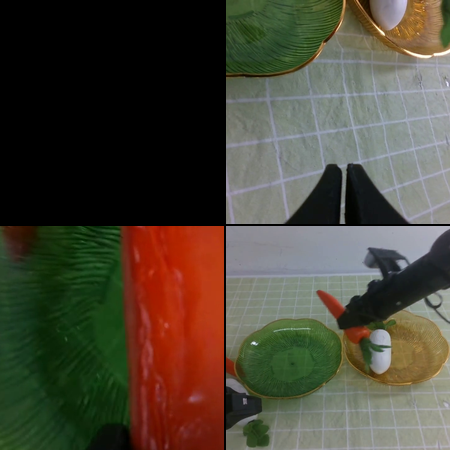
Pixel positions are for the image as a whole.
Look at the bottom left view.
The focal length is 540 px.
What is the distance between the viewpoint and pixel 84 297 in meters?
0.33

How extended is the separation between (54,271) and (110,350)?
0.216 ft

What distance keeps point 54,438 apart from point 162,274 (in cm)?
20.7

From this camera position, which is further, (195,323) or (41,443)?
(41,443)

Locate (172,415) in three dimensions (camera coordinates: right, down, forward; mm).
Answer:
(11, 14, 99)

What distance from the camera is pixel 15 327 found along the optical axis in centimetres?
32.9

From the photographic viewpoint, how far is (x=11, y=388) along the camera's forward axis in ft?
1.04

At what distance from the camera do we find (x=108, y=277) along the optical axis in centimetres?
32.5

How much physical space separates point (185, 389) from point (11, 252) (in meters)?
0.26

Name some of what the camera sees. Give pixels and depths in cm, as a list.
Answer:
- carrot [185, 297]: 10.3 cm

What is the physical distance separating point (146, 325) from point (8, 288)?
0.785ft

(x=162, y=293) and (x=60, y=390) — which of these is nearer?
(x=162, y=293)

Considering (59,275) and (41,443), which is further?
(59,275)

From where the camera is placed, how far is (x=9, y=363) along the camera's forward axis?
12.67 inches

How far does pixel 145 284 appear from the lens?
107 mm

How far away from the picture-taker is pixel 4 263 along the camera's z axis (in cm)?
33.6

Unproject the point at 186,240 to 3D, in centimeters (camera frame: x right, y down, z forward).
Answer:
(1.5, -1.9, 10.6)

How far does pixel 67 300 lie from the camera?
33.3 centimetres
